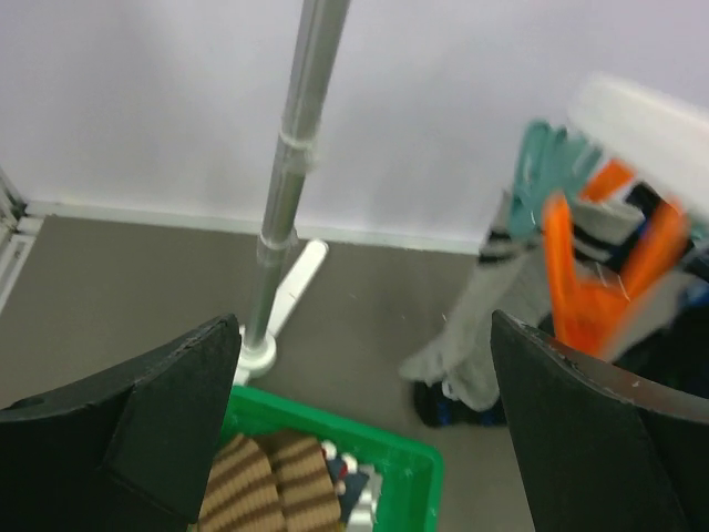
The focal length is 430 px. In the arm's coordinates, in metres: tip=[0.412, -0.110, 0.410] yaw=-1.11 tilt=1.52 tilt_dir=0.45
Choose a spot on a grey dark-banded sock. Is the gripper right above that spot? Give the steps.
Grey dark-banded sock: pixel (487, 299)
Spot straight below the gripper: (290, 494)
Gap right in the picture ≈ 0.118 m
Gap up in the picture ≈ 0.098 m
Picture right, in the arm's axes = (cos(yaw), sin(yaw)) = (cos(-1.11), sin(-1.11)) = (0.445, -0.896)
Picture up, in the arm's axes = (-sin(yaw), cos(yaw)) = (0.896, 0.445)
Move = gap right × picture right + gap up × picture up = 0.118 × (0.445, -0.896) + 0.098 × (0.896, 0.445) = (0.140, -0.062) m
Target = tip + move = (0.412, -0.110) + (0.140, -0.062) = (0.552, -0.172) m
Length of the move = √(0.140² + (-0.062)²) = 0.153 m
Lined up (within 0.02 m)? 0.153 ≥ 0.02, so no
